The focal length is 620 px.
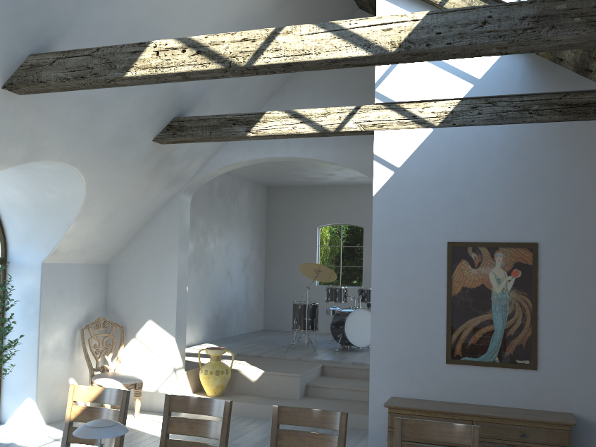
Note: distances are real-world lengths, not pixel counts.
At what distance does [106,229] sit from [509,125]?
4619 mm

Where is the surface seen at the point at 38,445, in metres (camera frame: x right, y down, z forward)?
(-2.58, 2.21, 6.20)

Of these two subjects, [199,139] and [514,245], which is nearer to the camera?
[514,245]

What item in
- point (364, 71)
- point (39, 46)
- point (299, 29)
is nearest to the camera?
point (299, 29)

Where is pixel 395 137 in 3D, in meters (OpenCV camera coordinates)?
(0.88, -0.77, 5.62)

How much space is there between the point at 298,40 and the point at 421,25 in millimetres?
755

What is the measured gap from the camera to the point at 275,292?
12803mm

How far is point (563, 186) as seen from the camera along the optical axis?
511cm

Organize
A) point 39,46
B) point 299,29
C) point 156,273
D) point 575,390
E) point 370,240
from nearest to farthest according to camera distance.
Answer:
point 299,29
point 39,46
point 575,390
point 156,273
point 370,240

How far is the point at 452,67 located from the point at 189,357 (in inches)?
225

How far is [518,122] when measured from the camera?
5.28 meters

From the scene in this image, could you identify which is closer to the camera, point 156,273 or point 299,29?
point 299,29

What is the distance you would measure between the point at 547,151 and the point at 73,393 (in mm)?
4105

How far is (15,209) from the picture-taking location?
6923 millimetres

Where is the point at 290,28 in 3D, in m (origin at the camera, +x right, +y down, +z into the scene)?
(-0.05, -1.20, 3.89)

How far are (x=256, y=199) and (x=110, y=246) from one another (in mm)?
5065

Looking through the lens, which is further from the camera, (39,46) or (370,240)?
(370,240)

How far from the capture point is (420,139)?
554 cm

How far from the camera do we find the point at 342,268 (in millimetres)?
12459

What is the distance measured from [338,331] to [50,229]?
190 inches

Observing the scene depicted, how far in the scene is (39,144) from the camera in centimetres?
542

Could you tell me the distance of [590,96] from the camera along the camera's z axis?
5102mm

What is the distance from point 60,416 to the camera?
7.24 m
